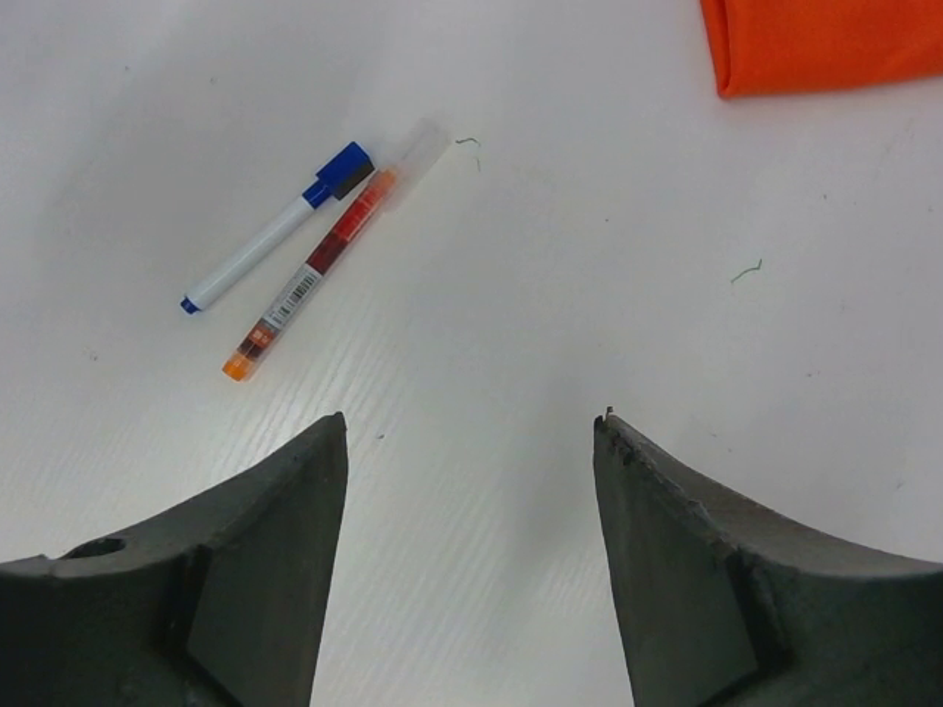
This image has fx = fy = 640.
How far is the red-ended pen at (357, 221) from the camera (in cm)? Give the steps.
Real size ≈ 14.4 cm
Edge pixels: (227, 374), (440, 126)
Apparent size = √((440 - 227)² + (374 - 126)²) = 327 px
Distance = focal length · real size / apparent size = 640 · 14.4 / 327 = 28.2 cm
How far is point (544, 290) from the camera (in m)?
0.274
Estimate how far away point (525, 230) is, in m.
0.279
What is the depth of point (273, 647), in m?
0.094
